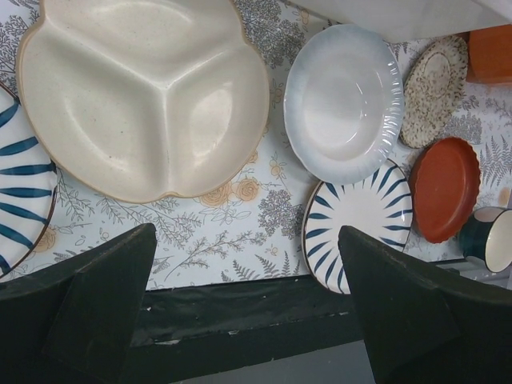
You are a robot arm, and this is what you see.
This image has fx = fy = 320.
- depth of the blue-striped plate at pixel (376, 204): 46 cm.
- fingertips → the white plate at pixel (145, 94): 19 cm.
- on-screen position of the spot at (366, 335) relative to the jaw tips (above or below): Below.
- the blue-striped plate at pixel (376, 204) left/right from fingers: 19 cm right.
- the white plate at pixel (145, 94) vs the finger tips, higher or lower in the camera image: Higher.
